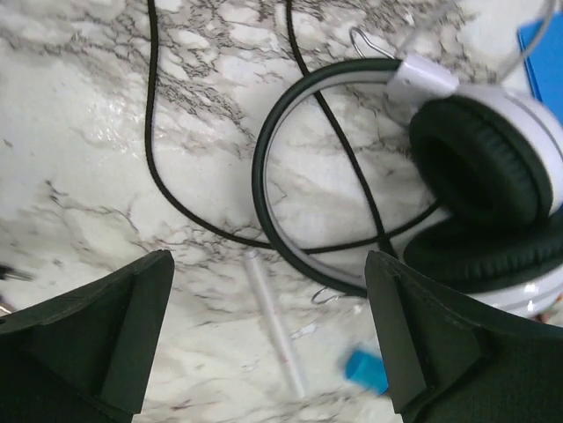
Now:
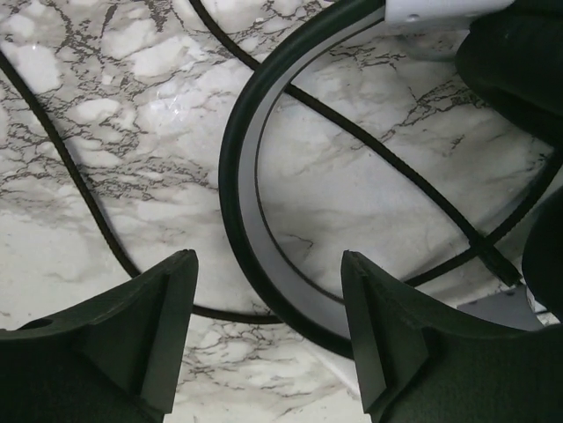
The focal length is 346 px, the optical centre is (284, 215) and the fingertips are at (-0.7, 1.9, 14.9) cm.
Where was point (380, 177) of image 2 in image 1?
[343, 172]
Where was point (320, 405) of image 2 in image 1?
[233, 327]
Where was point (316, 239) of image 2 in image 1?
[289, 193]
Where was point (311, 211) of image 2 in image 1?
[295, 173]
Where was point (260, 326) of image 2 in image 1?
[222, 242]
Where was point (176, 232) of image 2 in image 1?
[199, 145]
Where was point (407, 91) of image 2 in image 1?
[376, 130]
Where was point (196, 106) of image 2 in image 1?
[258, 74]
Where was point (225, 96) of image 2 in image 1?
[278, 78]
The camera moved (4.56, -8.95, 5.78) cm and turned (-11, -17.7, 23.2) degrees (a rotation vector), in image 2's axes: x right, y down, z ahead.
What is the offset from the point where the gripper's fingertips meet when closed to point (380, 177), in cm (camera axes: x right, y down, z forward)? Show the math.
Same point in image 1: (343, 172)
Lens distortion: small
Without the rotation = (343, 172) rotated by (11, 17.7, -23.2) degrees = (426, 48)
Disparity in y = 48 - 177 = -129 px
Pixels from centre = 48 - 215 = -167 px
Depth = (focal length * move down - pixels from centre * move ahead) / disparity = (346 * (-8.95) - (-167) * 5.78) / (-129) = (-3096.7 - (-965.26)) / (-129) = -2131.44 / (-129) = 16.5 cm
Right of the camera = (x - centre x) * depth / focal length = (380 - 284) * 16.5 / 346 = 4.6 cm
Down from the camera = (y - centre y) * depth / focal length = (177 - 215) * 16.5 / 346 = -1.8 cm
Offset = (right, down, depth) - fingertips = (4.6, -1.8, 16.5) - (-0.7, 1.9, 14.9) = (5.3, -3.7, 1.6) cm
Between the fingers? no
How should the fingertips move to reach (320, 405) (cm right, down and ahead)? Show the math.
Same point in image 1: (233, 327)
Lens distortion: small
Without the rotation = (233, 327) rotated by (11, 17.7, -23.2) degrees = (372, 249)
Disparity in y = 249 - 405 = -156 px
Pixels from centre = 249 - 215 = 34 px
Depth = (focal length * move down - pixels from centre * move ahead) / disparity = (346 * (-8.95) - 34 * 5.78) / (-156) = (-3096.7 - 196.52) / (-156) = -3293.22 / (-156) = 21.1 cm
Right of the camera: about 2.2 cm
Down from the camera: about 11.7 cm
Offset = (right, down, depth) - fingertips = (2.2, 11.7, 21.1) - (-0.7, 1.9, 14.9) = (2.9, 9.8, 6.2) cm
Between the fingers? no
